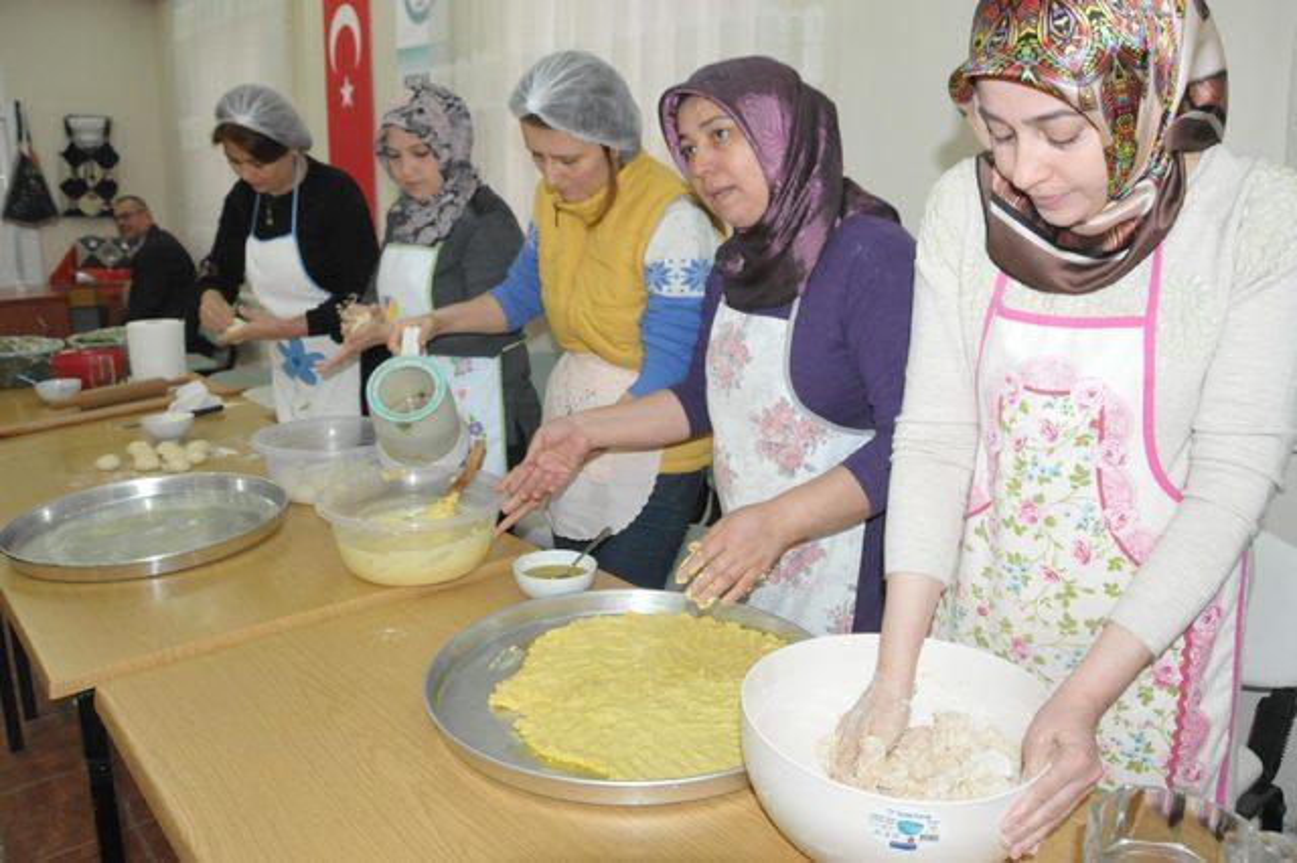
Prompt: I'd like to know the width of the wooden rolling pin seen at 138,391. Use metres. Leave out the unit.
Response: 0.04

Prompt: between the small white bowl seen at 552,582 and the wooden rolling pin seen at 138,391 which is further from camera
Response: wooden rolling pin

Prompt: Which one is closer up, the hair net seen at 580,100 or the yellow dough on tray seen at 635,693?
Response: yellow dough on tray

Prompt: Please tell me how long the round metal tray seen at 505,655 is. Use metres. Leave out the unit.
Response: 0.46

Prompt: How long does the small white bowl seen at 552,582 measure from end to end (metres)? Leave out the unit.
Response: 0.11

